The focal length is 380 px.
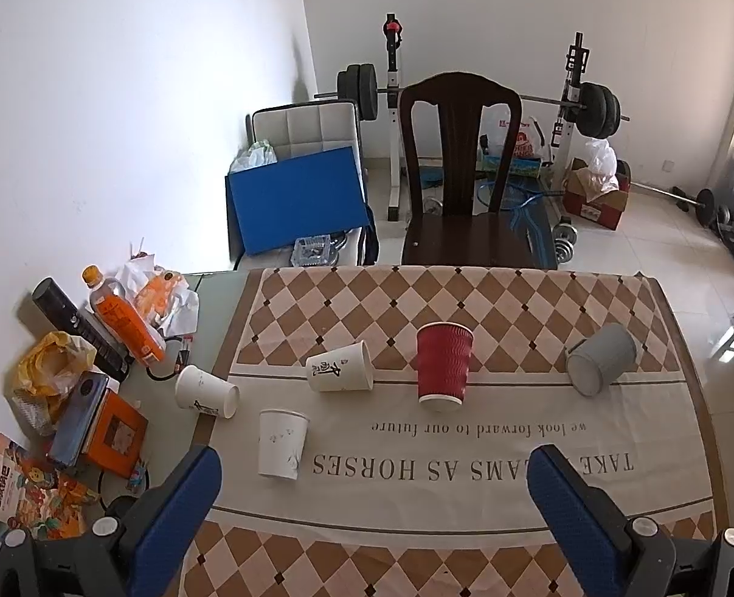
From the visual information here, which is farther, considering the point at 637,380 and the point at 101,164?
the point at 101,164

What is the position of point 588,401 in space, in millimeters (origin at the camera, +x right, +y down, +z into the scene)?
(354, 155, 503)

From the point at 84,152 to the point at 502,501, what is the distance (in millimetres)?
925

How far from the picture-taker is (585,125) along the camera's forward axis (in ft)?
5.39

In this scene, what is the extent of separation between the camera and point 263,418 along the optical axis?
1.561 ft

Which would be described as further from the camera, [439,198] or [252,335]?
[439,198]

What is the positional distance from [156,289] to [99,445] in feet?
1.19

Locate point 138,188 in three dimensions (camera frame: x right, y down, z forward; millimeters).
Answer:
(-519, -265, 718)

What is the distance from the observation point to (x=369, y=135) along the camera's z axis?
7.542ft

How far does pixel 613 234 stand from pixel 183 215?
7.162 feet

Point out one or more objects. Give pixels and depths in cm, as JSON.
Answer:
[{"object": "black can", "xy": [76, 323], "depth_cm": 48.9}, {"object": "phone", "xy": [76, 418], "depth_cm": 41.4}, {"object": "checkered tablecloth", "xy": [429, 564], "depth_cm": 37.6}, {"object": "barbell rack", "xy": [571, 87], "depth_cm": 157.9}, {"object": "orange bottle", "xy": [122, 314], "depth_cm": 52.3}, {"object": "grey cup", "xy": [601, 358], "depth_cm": 46.5}]

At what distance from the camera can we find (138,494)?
0.46 m

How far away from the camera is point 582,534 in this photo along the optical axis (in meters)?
0.07

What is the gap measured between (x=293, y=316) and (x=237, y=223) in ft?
2.39

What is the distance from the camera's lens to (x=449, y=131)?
1.17m

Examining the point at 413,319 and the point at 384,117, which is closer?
the point at 413,319

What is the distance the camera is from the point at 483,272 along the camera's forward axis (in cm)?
70.3

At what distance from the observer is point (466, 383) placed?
0.55m
